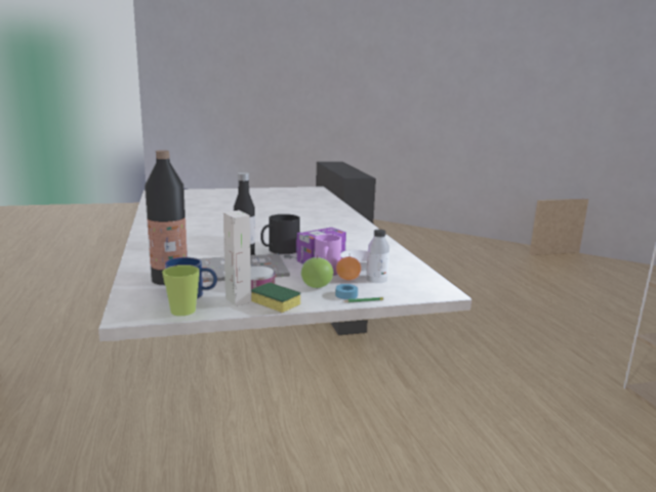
Q1. I want the depth gap: how far behind the surface at (x=330, y=269) is the surface at (x=202, y=249)? Reply in plain English.
A1. About 0.28 m.

Q2. I want the depth gap: how far behind the cup at pixel (x=181, y=289) is the bottle at pixel (x=377, y=257)? Reply in plain English.
A2. About 0.22 m.

Q3. I want the depth gap: how far behind the surface at (x=142, y=297) is the surface at (x=253, y=257)? Reply in plain English.
A3. About 0.26 m.

